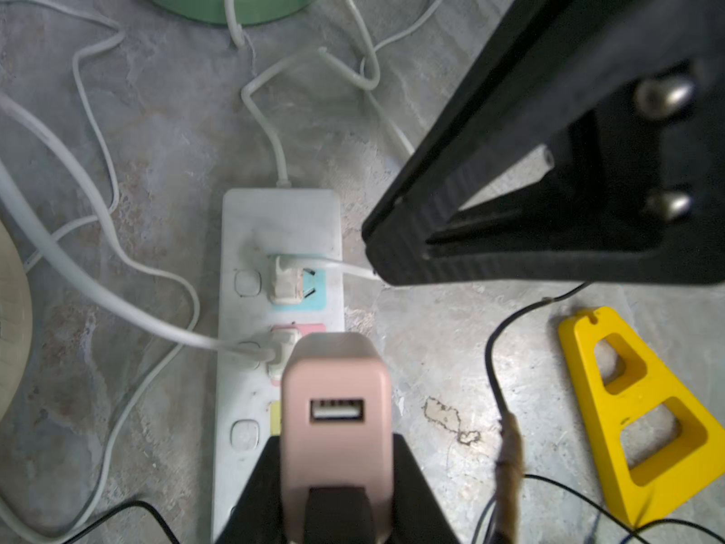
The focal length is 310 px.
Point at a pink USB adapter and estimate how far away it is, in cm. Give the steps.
Position in the image: (336, 405)
Opposite edges: (280, 438), (392, 438)
Size in pixels = 392 − 280 = 112 px
True size ≈ 2.5 cm
Depth = focal length × true size ÷ size in pixels = 310 × 2.5 ÷ 112 = 6.9 cm
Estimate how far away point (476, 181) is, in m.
0.071
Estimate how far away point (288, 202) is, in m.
0.200
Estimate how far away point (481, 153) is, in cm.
6.6
